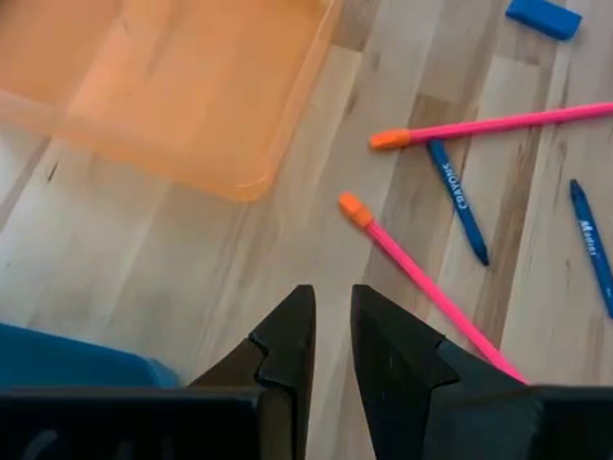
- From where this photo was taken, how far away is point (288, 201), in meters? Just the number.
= 0.262
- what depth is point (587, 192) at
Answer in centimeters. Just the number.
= 26.8
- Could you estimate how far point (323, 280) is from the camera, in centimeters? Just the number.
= 24.8
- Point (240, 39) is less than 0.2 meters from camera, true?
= Nope
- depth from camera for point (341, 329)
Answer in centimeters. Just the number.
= 24.0
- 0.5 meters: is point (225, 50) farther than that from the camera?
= Nope
